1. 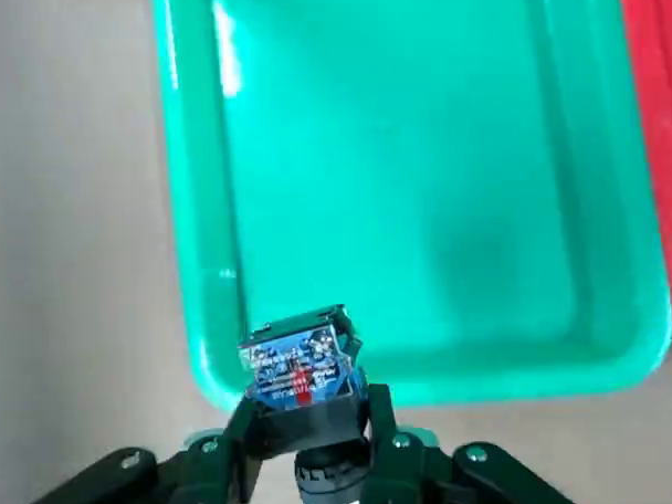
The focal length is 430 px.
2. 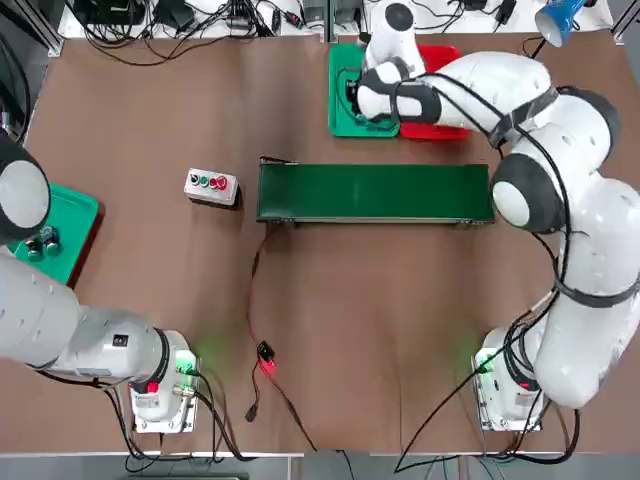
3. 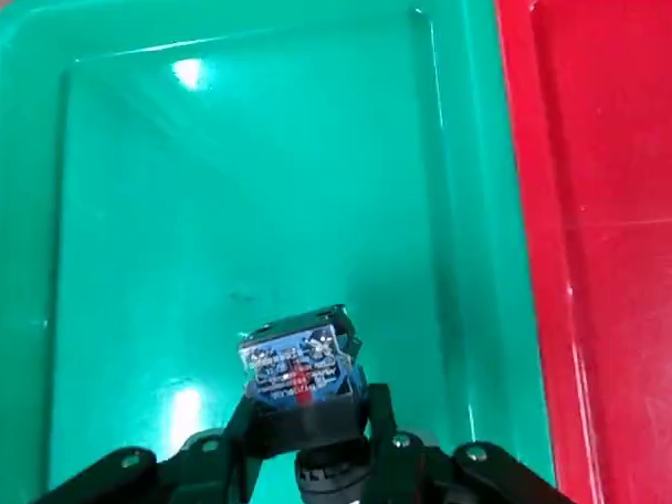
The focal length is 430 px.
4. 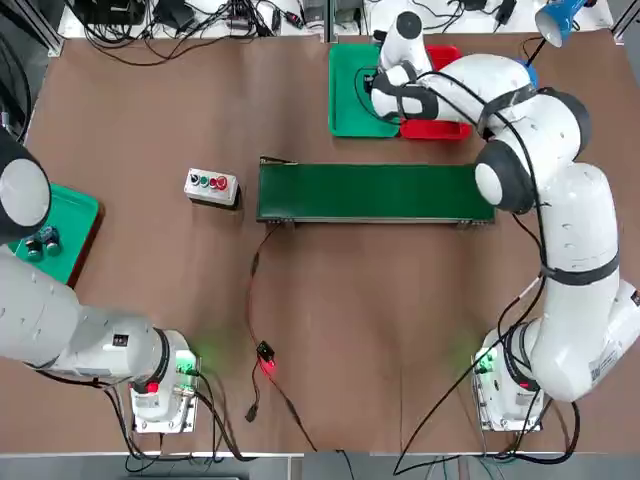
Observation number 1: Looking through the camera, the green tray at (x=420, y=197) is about 26.2 cm away.
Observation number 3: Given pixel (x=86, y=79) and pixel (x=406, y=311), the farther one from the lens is pixel (x=86, y=79).
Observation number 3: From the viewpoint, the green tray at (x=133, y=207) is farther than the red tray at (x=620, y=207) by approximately 3.9 cm.
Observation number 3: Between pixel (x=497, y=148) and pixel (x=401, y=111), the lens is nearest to pixel (x=497, y=148).
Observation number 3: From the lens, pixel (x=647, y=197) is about 19.3 cm away.
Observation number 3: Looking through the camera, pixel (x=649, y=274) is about 18.8 cm away.
